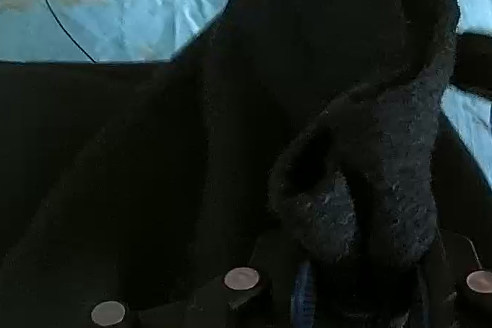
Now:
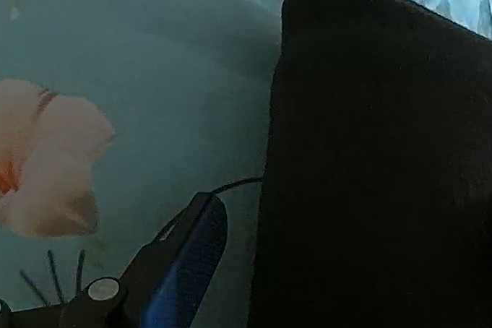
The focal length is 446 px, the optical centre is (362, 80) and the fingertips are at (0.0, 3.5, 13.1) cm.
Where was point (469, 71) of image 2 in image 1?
[3, 105]
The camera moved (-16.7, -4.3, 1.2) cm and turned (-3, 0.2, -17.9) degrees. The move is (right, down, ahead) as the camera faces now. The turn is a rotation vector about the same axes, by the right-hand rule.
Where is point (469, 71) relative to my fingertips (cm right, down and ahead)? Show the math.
Same point in image 1: (3, 105)
Lens distortion: too large to triangulate
Estimated depth: about 12.7 cm
Right of the camera = (x - centre x) * depth / focal length = (469 - 362) * 12.7 / 446 = 3.0 cm
Down from the camera = (y - centre y) * depth / focal length = (71 - 80) * 12.7 / 446 = -0.3 cm
Offset = (right, down, depth) - fingertips = (3.0, -0.3, 12.7) - (0.0, 3.5, 13.1) = (3.0, -3.8, -0.4) cm
Would the fingertips close on that exact spot? no
